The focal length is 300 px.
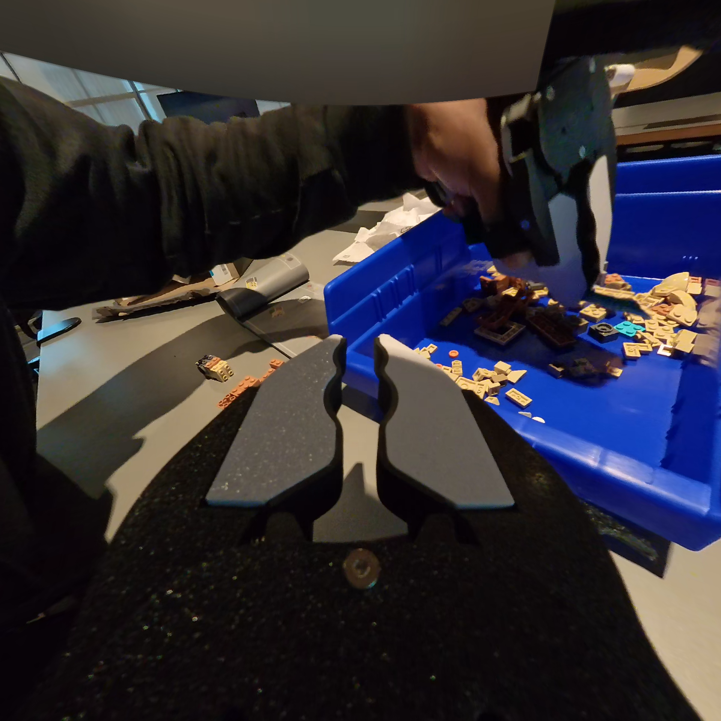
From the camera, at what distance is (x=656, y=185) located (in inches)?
10.42

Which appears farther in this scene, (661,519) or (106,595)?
(661,519)

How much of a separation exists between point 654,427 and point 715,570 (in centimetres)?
7.6

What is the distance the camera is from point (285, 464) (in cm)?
7.1

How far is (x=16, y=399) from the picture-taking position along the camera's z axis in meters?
0.212

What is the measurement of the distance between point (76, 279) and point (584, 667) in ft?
1.072

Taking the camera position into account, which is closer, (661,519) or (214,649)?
(214,649)

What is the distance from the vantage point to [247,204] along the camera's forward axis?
24.3 cm

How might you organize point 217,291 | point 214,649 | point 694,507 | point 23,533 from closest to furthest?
point 214,649
point 694,507
point 23,533
point 217,291

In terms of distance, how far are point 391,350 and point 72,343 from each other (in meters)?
0.624

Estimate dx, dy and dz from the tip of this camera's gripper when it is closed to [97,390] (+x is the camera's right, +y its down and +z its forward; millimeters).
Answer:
(-319, 46, 223)

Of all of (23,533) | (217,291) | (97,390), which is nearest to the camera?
(23,533)

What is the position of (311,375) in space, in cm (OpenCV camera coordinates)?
(-1.6, 0.5, 10.1)

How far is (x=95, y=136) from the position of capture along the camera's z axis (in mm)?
208

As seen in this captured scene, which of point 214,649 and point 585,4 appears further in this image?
point 585,4

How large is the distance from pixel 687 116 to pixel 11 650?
2058mm

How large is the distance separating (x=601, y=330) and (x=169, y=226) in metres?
0.355

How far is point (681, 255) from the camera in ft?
0.904

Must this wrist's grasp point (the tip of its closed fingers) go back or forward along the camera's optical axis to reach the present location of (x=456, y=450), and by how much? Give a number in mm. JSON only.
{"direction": "back", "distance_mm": 69}

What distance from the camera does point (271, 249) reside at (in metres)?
0.287

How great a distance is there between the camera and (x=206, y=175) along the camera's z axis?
0.230 meters

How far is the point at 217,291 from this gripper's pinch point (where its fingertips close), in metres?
0.448

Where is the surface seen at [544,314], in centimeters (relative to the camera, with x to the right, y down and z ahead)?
(17.1, -4.3, 28.2)

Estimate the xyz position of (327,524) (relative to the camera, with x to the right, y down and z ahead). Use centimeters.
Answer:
(-2.0, 10.0, 18.5)

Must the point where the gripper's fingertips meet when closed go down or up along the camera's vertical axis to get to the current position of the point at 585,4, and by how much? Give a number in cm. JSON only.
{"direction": "up", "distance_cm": 14.0}

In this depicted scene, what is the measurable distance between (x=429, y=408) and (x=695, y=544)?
12.6 centimetres

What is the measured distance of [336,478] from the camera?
74 mm
